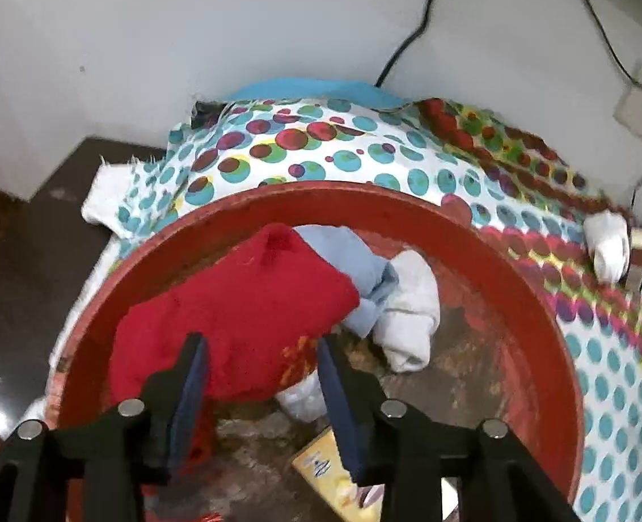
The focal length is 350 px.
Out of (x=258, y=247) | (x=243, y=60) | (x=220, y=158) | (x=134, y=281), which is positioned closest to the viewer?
(x=258, y=247)

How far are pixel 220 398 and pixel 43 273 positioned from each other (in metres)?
0.393

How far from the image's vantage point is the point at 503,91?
307 millimetres

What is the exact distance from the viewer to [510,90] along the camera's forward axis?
304 mm

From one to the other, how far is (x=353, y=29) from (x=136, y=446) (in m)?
0.374

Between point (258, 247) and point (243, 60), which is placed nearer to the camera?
point (258, 247)

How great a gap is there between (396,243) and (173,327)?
0.179 meters

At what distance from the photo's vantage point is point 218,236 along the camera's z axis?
0.223 meters

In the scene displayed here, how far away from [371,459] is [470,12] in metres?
0.363

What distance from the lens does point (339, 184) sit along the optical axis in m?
0.239

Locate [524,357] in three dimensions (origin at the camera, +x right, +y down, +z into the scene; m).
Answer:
(0.155, 0.071, 0.222)

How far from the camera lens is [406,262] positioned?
0.212 m

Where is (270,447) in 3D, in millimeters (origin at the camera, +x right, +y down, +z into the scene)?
(-24, 105, 174)

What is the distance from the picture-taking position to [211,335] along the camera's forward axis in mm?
126

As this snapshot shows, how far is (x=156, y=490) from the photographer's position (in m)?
0.147

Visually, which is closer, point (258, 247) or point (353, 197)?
point (258, 247)

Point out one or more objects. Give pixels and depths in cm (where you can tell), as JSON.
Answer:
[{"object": "red cloth", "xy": [245, 303], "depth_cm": 12.7}, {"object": "white sock", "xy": [409, 317], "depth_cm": 19.9}, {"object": "blue sock", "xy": [341, 264]}, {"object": "red round tray", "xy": [545, 309], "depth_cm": 20.7}, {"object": "dark floor", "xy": [0, 287], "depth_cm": 32.2}, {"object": "yellow box", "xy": [341, 485], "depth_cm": 14.3}]

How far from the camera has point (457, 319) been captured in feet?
0.777
